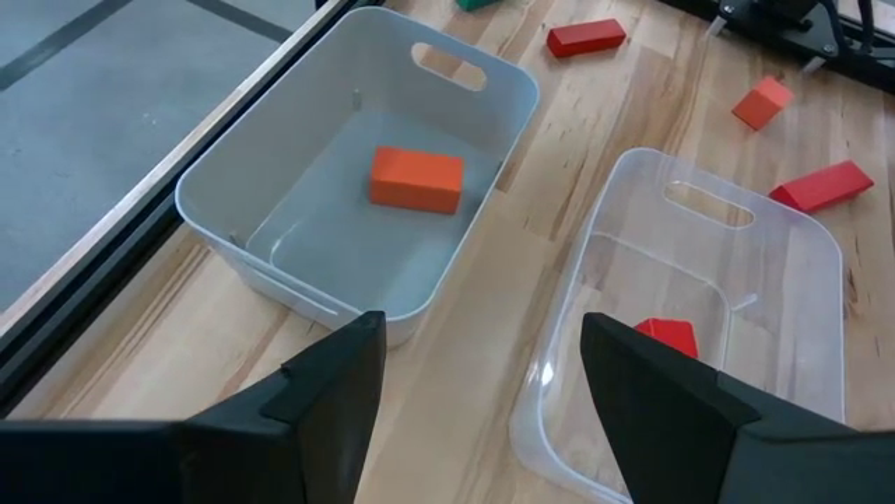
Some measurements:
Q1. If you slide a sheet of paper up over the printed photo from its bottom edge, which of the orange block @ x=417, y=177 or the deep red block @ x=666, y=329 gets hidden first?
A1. The deep red block.

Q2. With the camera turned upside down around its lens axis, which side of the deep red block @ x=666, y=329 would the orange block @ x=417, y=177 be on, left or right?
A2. Right.

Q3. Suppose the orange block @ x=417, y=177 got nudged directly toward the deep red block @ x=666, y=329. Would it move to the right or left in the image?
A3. Right.

